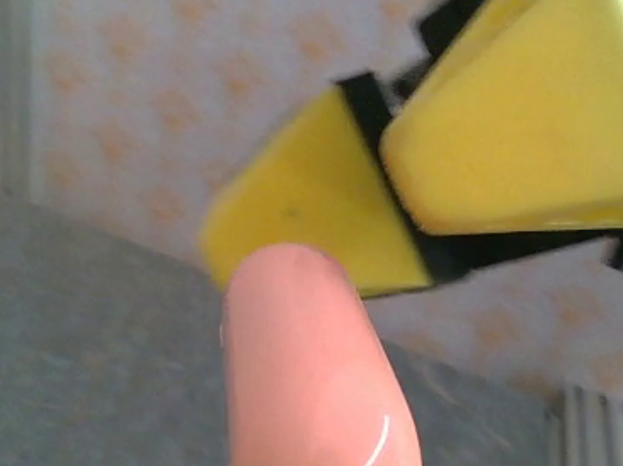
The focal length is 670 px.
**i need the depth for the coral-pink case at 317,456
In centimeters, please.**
Approximately 6.5 cm

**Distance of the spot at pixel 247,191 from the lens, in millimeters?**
Approximately 153 mm

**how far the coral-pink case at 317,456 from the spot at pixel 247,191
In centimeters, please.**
Approximately 9.4 cm

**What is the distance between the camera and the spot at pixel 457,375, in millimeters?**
Approximately 730 mm

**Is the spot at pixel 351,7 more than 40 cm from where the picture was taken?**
Yep

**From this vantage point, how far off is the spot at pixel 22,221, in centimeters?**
Approximately 78.8 cm

